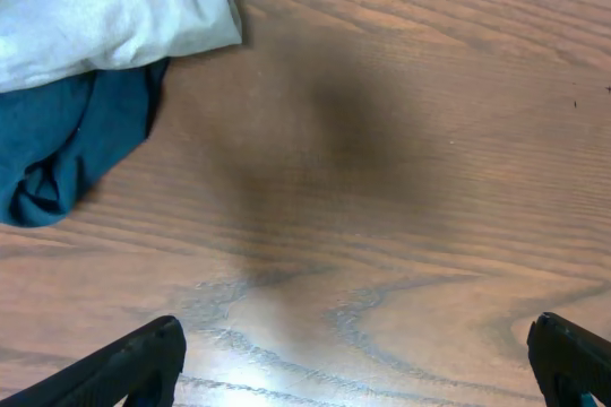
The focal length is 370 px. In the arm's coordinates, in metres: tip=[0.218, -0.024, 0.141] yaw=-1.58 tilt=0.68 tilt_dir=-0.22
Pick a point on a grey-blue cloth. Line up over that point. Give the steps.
Grey-blue cloth: at (72, 123)
Spot straight below the gripper: (317, 301)
Offset right in the image ~ -0.142 m
Offset up in the image ~ 0.097 m
Image right, in the arm's axes = (cos(yaw), sin(yaw)) = (cos(-1.58), sin(-1.58)) = (-0.009, -1.000)
Image up, in the arm's axes = (-sin(yaw), cos(yaw)) = (1.000, -0.009)
Move = offset right * image right + offset up * image up = -0.142 * (-0.009, -1.000) + 0.097 * (1.000, -0.009) = (0.098, 0.141) m
Target = tip + move = (0.218, -0.024) + (0.098, 0.141) = (0.316, 0.117) m
Length of the move = sqrt(0.098**2 + 0.141**2) = 0.172 m
Lined up already (within 0.02 m)? 0.172 >= 0.02, so no
